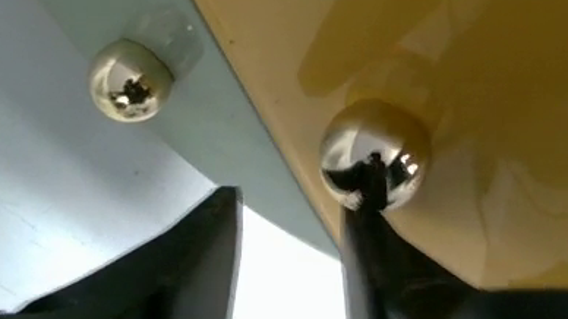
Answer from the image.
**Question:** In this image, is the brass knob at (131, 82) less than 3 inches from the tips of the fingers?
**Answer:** yes

